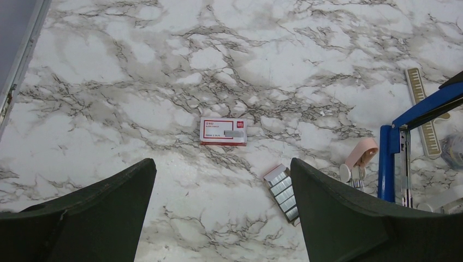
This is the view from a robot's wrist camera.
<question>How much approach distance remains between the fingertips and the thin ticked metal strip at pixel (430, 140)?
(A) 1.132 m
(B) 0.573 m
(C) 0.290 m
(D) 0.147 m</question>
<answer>D</answer>
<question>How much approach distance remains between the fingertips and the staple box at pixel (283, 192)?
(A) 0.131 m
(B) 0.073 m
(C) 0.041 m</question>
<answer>B</answer>
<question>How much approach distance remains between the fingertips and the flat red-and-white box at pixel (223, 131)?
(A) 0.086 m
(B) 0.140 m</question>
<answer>B</answer>
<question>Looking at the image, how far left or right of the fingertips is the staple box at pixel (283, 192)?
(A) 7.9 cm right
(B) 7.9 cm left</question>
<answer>A</answer>
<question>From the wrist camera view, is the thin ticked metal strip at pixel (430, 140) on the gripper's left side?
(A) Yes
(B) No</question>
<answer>B</answer>
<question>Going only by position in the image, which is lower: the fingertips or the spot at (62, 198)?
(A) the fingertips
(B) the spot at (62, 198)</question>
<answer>B</answer>
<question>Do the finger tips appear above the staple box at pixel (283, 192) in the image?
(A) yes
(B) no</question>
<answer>A</answer>
